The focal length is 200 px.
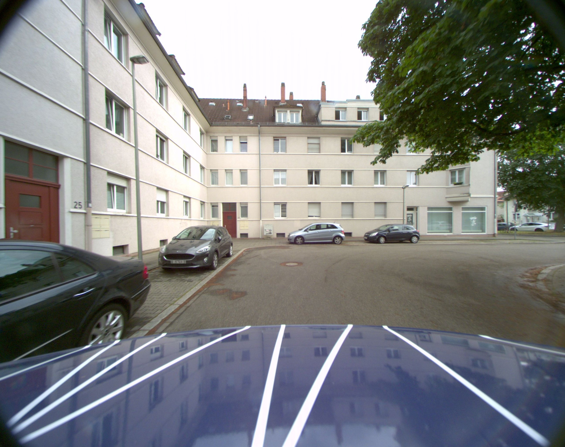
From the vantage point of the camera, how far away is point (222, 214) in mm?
17974

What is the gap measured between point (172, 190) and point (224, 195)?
6.11 metres

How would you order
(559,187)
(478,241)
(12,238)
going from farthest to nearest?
(559,187)
(478,241)
(12,238)

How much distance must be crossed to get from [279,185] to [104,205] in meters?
15.1

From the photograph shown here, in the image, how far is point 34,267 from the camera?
1.84 m

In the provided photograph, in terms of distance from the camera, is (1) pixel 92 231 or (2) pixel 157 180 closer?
(1) pixel 92 231

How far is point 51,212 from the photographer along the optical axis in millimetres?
5564

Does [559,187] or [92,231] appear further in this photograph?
[559,187]

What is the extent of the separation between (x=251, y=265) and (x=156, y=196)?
22.5 feet

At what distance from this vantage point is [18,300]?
6.40ft

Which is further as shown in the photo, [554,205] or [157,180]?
[554,205]

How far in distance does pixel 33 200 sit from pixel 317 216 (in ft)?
53.8

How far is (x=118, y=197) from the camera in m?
8.25

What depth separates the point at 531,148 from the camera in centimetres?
841

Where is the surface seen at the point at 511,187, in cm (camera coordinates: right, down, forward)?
(2664, -451, 2323)

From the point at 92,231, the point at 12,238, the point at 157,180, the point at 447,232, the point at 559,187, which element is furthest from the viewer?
the point at 559,187

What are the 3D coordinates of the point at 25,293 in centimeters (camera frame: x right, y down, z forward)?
(-253, 66, 194)

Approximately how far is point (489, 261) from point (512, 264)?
72 centimetres

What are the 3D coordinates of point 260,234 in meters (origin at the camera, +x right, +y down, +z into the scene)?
(-2.07, 0.77, 17.94)

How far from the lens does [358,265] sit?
749 cm

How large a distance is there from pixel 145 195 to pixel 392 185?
1917 cm

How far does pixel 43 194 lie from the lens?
212 inches

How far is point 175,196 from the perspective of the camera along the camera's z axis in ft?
40.0
